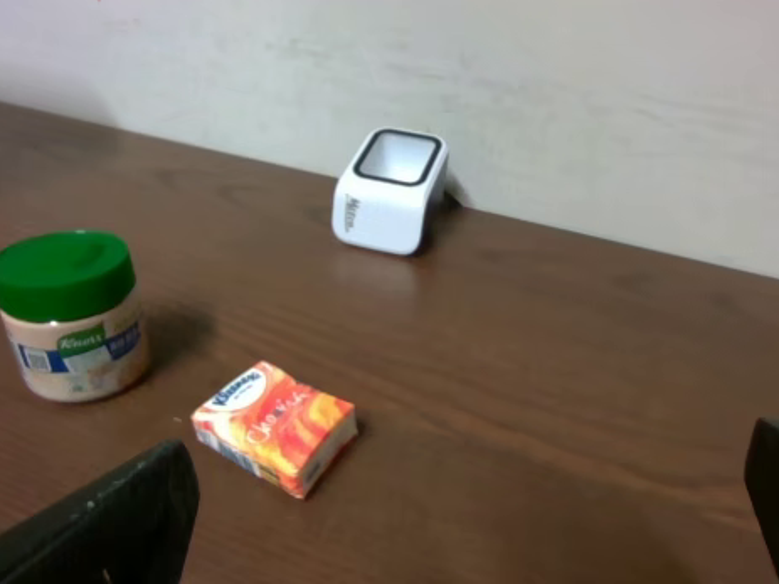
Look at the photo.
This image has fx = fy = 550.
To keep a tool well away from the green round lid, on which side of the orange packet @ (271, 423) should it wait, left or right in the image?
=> right
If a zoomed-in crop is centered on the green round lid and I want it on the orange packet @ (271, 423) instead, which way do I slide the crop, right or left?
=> right
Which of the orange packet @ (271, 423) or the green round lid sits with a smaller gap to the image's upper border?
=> the green round lid
